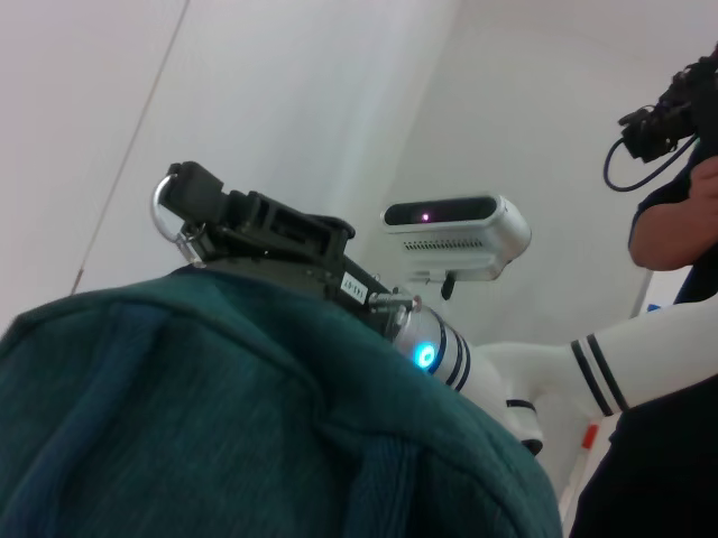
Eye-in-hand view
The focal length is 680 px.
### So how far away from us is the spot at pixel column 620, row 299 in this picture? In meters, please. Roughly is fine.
1.6 metres

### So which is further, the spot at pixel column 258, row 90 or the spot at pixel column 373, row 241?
The spot at pixel column 373, row 241

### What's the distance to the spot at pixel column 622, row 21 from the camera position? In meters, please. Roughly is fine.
1.5 metres

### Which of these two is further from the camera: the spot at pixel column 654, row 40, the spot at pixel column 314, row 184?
The spot at pixel column 654, row 40

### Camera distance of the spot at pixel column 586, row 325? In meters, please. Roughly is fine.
1.6 metres

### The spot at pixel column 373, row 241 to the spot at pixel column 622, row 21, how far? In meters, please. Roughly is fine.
0.7 metres

